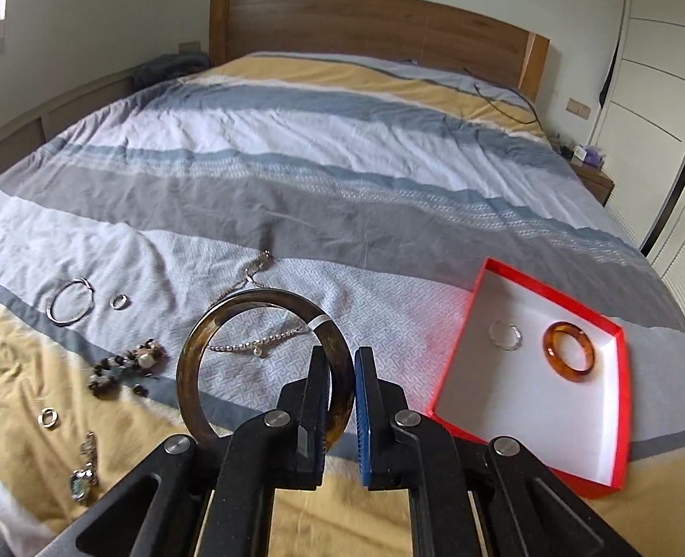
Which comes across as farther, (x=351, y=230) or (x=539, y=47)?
(x=539, y=47)

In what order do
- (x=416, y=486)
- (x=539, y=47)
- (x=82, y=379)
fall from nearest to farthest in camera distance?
(x=416, y=486), (x=82, y=379), (x=539, y=47)

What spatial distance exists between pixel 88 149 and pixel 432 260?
83.0cm

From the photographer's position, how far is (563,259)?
41.2 cm

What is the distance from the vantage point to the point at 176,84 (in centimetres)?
105.7

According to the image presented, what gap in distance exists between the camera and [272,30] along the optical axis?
131.9 centimetres

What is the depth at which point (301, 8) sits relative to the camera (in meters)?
1.23

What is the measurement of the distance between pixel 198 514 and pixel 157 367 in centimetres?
22.2

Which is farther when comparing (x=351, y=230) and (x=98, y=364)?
(x=351, y=230)

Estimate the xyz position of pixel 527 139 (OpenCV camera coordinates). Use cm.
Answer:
(68.4, -51.0, 97.0)

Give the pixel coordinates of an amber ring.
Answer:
(568, 346)

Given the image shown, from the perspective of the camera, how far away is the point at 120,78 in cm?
125.9

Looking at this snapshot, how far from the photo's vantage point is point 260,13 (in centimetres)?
126.1

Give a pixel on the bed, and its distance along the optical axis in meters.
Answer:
(282, 210), 0.422 meters

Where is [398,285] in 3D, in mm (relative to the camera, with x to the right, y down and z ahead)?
(60, 8, 341)

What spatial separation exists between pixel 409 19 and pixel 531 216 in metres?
1.37

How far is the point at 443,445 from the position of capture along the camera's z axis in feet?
0.23

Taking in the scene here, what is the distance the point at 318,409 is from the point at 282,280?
0.26 metres

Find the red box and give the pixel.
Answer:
[455, 335]

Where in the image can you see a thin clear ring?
[507, 335]

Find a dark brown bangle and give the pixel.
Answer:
(240,314)

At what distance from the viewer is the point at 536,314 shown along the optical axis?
32.4 cm
